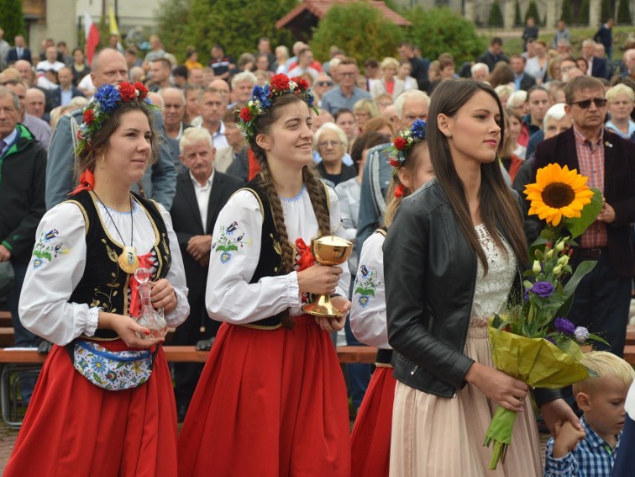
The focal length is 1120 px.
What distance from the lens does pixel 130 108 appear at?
5324 millimetres

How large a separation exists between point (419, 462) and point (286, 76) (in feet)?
7.43

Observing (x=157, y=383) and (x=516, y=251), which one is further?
(x=157, y=383)

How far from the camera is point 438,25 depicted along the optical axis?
26447 millimetres

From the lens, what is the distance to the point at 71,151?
22.8ft

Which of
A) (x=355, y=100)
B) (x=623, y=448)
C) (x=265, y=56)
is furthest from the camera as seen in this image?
(x=265, y=56)

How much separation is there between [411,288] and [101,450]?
5.75 ft

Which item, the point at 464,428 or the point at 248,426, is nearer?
the point at 464,428

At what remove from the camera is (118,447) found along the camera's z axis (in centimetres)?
500

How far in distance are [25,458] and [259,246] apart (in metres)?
1.45

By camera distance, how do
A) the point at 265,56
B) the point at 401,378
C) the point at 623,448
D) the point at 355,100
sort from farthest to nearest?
the point at 265,56, the point at 355,100, the point at 401,378, the point at 623,448

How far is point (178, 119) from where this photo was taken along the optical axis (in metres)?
10.8

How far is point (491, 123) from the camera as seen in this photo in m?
4.14

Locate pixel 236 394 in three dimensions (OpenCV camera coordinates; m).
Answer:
(-0.39, 0.75, 5.37)

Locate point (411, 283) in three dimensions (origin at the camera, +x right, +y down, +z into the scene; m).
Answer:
(0.34, 0.16, 4.01)

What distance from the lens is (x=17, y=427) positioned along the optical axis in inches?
324

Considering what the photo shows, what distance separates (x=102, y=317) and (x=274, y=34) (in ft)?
89.7

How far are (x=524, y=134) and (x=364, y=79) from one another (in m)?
5.26

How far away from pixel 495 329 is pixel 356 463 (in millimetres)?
2086

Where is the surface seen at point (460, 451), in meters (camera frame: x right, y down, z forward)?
(0.51, 0.76, 4.00)

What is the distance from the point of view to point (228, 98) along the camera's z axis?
572 inches

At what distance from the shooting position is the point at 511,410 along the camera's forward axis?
393 cm

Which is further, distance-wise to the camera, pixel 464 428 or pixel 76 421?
pixel 76 421
